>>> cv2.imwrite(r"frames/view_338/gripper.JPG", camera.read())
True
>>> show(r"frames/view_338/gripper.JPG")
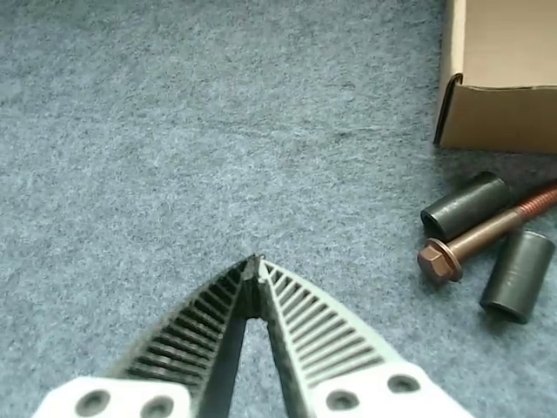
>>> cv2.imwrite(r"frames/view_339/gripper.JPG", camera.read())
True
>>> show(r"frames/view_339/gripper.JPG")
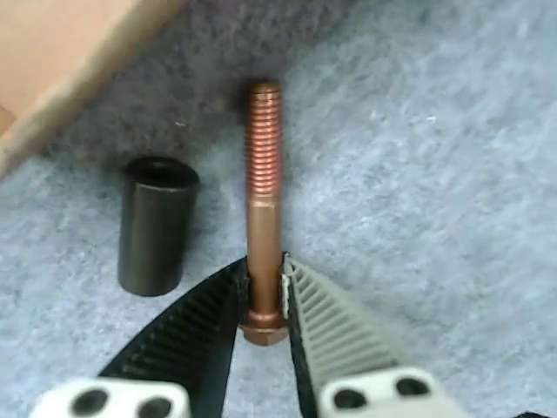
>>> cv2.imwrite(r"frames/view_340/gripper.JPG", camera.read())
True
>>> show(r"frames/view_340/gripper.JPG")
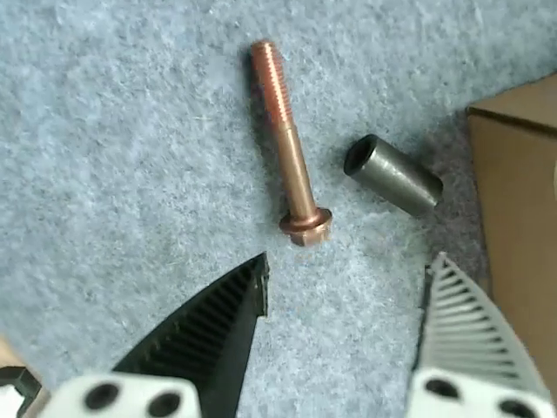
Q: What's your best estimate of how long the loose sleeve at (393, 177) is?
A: 1.5 inches.
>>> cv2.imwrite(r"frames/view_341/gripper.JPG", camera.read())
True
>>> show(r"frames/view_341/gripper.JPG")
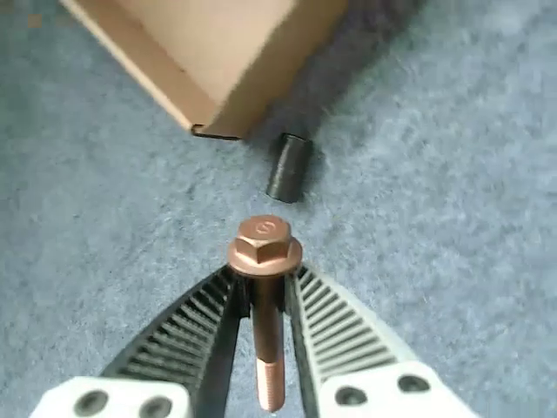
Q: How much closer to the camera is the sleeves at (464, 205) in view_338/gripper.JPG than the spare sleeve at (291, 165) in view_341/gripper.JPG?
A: 1.3 inches.
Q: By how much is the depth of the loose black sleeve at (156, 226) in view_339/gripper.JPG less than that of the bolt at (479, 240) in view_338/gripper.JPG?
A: 2.7 inches.
